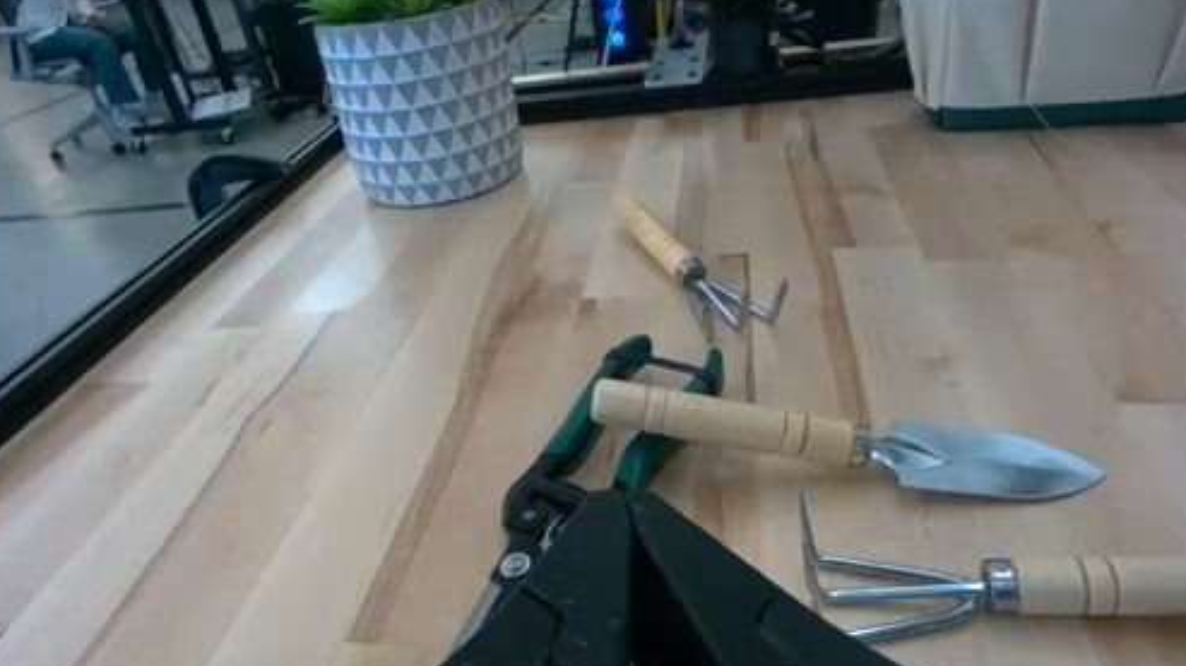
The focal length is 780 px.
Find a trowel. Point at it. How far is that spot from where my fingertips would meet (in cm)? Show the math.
Where the fingertips would meet: pixel (628, 525), depth ≈ 11.0 cm
Trowel: pixel (941, 458), depth ≈ 26.9 cm
Ahead = object depth − fingertip depth = 26.9 − 11.0 = 15.9 cm
Right of the fingertips ≈ 12.4 cm
Down from the fingertips ≈ 0.5 cm
Distance = √(ahead² + right² + down²) = √(15.9² + 12.4² + 0.5²) = 20.2 cm
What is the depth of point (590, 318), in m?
0.403
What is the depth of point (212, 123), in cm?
437.6
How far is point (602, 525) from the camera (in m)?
0.093
